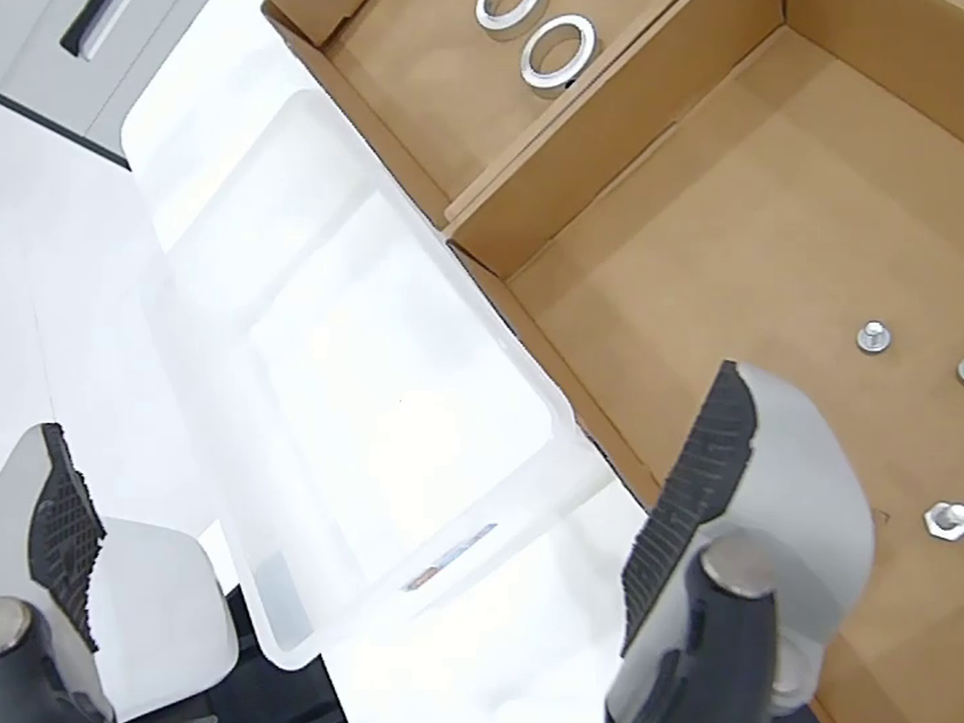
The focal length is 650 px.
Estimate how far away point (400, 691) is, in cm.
38.5
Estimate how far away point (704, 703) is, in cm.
6.4
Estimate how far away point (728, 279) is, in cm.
31.9
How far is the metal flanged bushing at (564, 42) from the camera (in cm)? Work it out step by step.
Physical span ≈ 5.4 cm
Endpoints: (528, 85), (587, 17)
Span in pixels = √((587 − 528)² + (85 − 17)²) = 90 px
Depth = focal length × physical span / span in pixels = 650 × 5.4 / 90 = 39.0 cm
